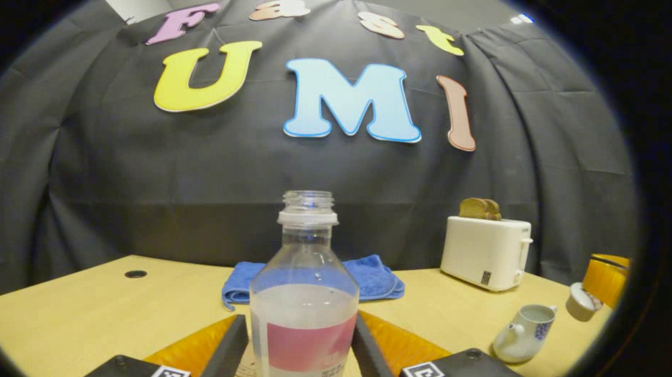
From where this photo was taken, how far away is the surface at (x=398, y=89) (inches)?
25.5
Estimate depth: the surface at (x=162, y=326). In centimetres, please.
19.2
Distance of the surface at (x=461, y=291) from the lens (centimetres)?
40.6
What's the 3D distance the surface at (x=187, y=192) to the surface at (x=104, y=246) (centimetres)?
41.9
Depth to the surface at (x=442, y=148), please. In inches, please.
25.7
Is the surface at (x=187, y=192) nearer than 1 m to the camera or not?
yep
